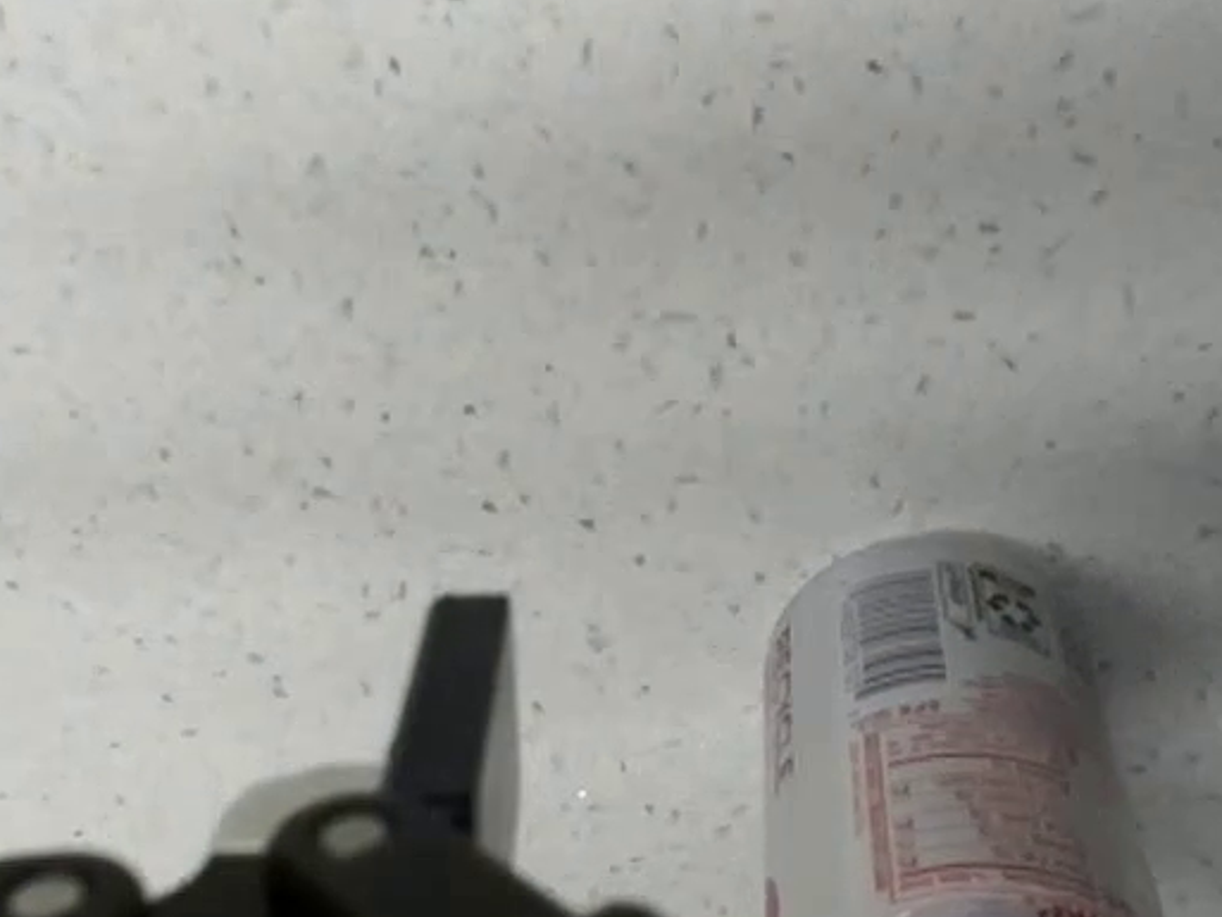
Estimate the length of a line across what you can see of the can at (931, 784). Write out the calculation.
Physical size ≈ 5.2 cm
Edges: (763, 793), (1115, 775)
Apparent size = √((1115 − 763)² + (793 − 775)²) = 352 px
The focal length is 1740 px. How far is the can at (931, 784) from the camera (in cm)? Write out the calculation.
Depth = focal length × physical size / apparent size = 1740 × 5.2 / 352 = 25.7 cm
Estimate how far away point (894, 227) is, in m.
0.277
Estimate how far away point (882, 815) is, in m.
0.239
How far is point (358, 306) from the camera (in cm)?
28.8
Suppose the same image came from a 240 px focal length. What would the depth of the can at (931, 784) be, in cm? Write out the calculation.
Depth = focal length × physical size / apparent size = 240 × 5.2 / 352 = 3.5 cm
